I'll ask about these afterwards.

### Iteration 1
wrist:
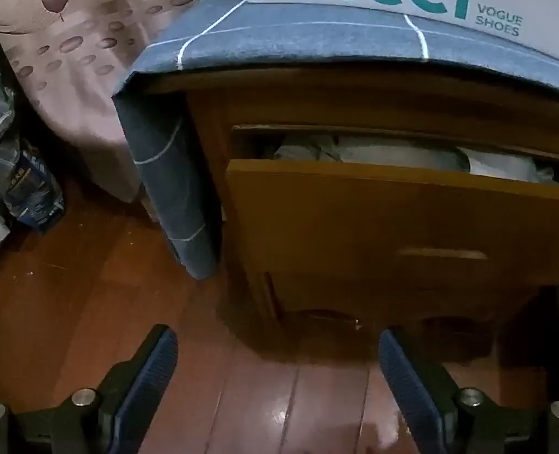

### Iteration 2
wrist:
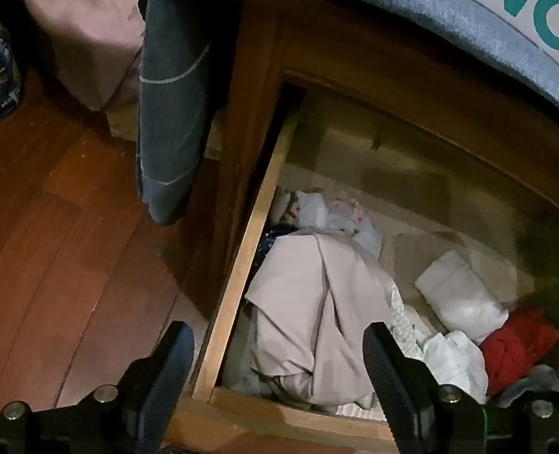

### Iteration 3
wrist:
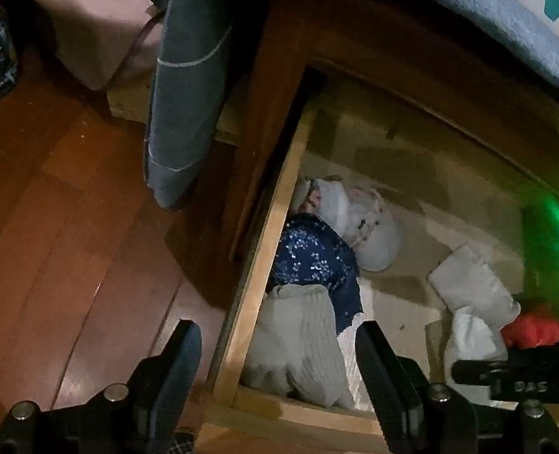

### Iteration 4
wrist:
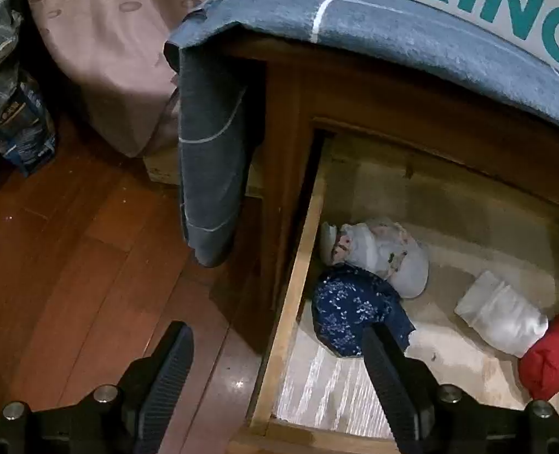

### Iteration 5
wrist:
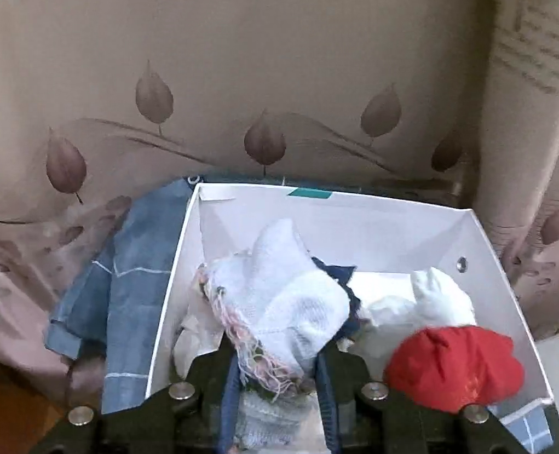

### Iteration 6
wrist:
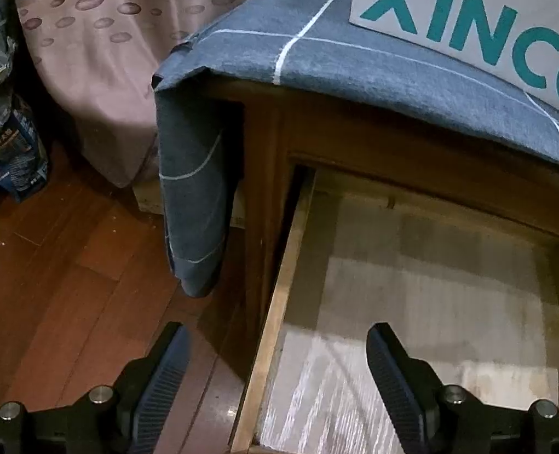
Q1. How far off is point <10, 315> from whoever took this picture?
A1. Roughly 50 cm

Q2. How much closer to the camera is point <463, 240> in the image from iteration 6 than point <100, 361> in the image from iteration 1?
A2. 20 cm

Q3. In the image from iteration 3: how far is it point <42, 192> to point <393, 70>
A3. Roughly 59 cm

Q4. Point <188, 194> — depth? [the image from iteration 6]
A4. Roughly 21 cm

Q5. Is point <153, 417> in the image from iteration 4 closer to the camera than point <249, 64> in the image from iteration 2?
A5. Yes

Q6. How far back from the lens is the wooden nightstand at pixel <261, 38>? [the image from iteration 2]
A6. Roughly 17 cm

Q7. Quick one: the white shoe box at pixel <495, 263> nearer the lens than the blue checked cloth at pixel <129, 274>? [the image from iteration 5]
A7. Yes

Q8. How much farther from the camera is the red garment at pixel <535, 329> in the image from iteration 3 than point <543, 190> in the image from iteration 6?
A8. 9 cm

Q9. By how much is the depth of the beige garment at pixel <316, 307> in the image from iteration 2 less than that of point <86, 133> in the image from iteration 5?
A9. 18 cm

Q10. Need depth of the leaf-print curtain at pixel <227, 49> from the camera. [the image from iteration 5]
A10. Roughly 34 cm

